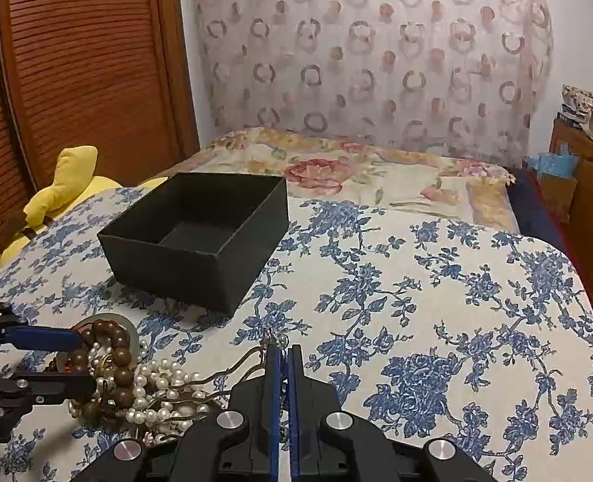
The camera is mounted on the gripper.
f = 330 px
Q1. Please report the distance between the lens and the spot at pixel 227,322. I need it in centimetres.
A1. Estimated at 23.5 centimetres.

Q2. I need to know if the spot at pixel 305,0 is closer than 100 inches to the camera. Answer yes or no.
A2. Yes

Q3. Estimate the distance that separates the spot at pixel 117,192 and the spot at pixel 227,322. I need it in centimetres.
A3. Around 35.9 centimetres, point to point.

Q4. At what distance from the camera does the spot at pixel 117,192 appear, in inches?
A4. Its depth is about 18.4 inches.

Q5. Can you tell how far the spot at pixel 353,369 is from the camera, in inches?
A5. The spot at pixel 353,369 sits about 7.7 inches away.

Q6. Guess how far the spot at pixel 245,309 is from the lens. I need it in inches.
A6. That's 9.6 inches.

